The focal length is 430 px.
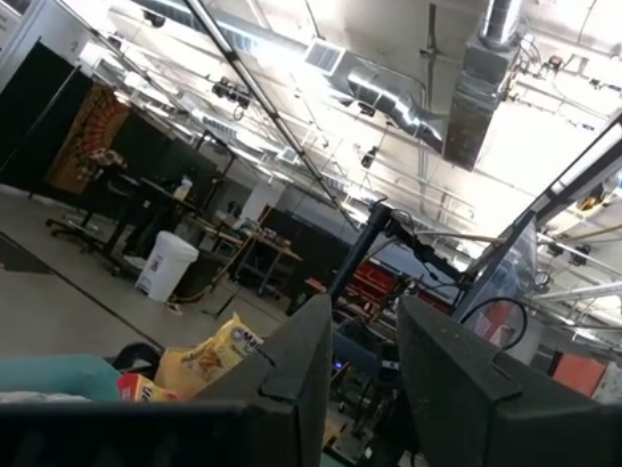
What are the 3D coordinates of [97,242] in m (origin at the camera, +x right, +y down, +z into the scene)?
(-2.397, 0.106, 4.914)

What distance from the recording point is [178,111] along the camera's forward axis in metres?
5.630

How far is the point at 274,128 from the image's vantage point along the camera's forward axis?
5.492m

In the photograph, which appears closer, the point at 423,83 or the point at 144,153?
the point at 423,83

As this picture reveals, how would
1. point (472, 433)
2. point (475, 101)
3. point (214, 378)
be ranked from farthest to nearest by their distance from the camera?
point (475, 101), point (214, 378), point (472, 433)

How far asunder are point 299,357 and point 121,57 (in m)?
6.073

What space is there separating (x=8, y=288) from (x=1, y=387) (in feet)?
10.329

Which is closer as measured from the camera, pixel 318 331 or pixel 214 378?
pixel 318 331

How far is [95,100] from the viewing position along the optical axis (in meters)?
5.159

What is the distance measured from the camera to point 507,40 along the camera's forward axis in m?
2.407

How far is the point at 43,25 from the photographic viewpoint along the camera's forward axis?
15.770 ft

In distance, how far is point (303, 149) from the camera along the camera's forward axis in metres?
5.522

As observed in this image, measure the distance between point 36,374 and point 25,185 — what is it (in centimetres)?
564.8

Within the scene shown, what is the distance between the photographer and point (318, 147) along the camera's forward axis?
5472 millimetres

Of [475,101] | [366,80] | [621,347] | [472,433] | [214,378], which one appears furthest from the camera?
[621,347]

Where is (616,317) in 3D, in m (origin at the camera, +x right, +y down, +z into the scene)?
(3.483, 0.956, 4.733)

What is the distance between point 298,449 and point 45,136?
6088mm

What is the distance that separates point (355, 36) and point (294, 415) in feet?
12.986

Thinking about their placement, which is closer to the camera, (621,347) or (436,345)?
(436,345)

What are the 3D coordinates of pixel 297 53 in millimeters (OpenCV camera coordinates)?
(-120, -1578, 3802)

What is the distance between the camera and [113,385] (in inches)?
19.76

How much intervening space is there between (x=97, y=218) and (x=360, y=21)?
13.359ft

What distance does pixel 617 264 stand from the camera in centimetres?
432.9
